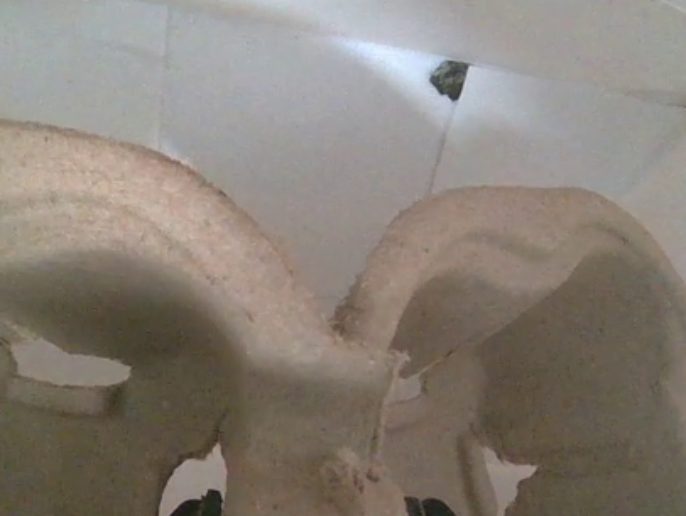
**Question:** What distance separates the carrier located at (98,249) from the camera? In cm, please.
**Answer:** 8.7

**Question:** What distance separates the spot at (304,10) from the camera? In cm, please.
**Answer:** 18.5

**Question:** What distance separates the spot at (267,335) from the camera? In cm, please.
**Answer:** 9.0

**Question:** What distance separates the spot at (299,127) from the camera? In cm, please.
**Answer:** 18.4

